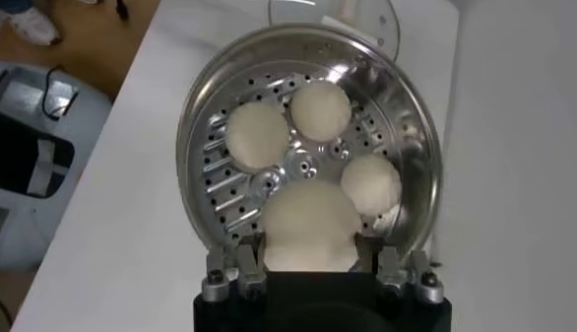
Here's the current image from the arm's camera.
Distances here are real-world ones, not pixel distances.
**Work out how far the point at column 470, row 104 is from the point at column 179, row 51. Don't use digits.**
fifty-six centimetres

**How far is the point at column 404, row 109 from where the picture was taken? Don't use digits.**
forty-one centimetres

**I want the one farther from the camera, the point at column 545, row 177 or the point at column 35, row 59.**
the point at column 35, row 59

**Say the depth of the point at column 187, row 326. Don't use digits.**
forty-seven centimetres

**Does the point at column 207, row 115 lie farther from the camera than the point at column 470, row 104?**
nope

**What depth does the camera see the point at column 179, row 51 at? Don't use digits.**
fifty-five centimetres

**Measure the straight-line distance from the point at column 207, row 115 to the point at column 35, row 59. Don't use digits.**
one hundred twenty-one centimetres

**What distance is there between the point at column 404, row 109 and the point at column 187, row 326? Don't use digits.**
forty-three centimetres

